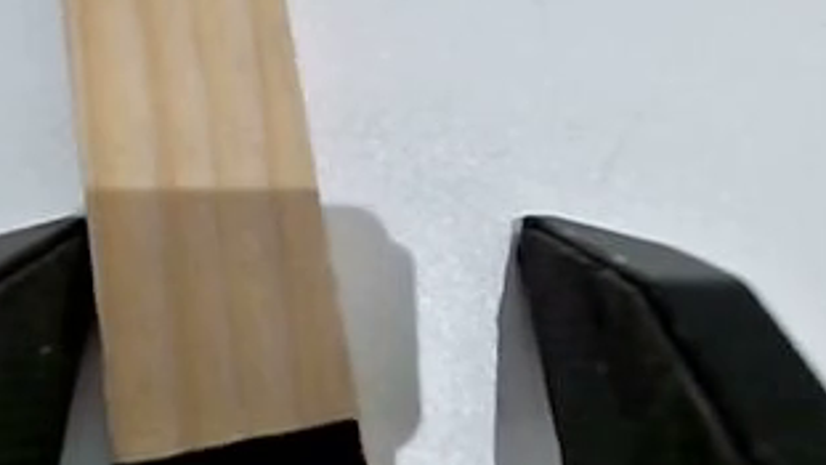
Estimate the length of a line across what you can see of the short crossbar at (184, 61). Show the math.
Real size ≈ 2.6 cm
Opposite edges: (72, 80), (290, 45)
Apparent size = sqrt((290 - 72)^2 + (80 - 45)^2) = 221 px
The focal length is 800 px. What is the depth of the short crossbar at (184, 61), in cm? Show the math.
Distance = focal length * real size / apparent size = 800 * 2.6 / 221 = 9.4 cm
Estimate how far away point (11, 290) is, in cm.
7.7
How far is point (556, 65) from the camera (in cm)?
11.1
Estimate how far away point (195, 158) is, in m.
0.094
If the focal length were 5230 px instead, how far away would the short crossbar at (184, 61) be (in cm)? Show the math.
Distance = focal length * real size / apparent size = 5230 * 2.6 / 221 = 61.5 cm
